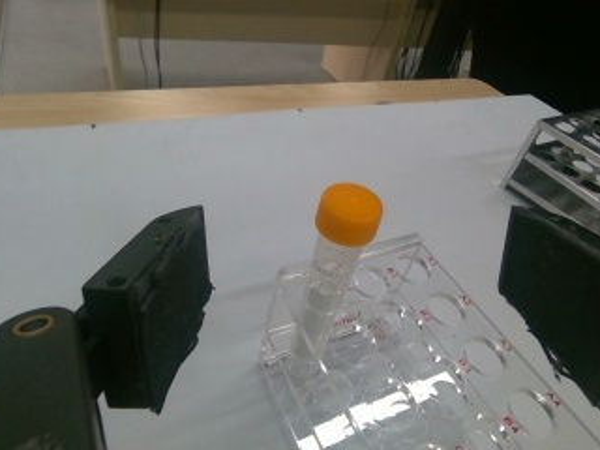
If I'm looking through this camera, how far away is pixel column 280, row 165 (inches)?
13.9 inches from the camera.
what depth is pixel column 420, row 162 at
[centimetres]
Somewhere near 40.0 centimetres.
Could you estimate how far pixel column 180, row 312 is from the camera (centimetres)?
Around 7.8 centimetres.
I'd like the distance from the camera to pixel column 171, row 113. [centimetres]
I'd say 41.9 centimetres.
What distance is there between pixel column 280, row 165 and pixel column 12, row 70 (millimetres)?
Roughly 1960 millimetres.
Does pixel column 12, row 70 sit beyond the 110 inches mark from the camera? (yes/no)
no
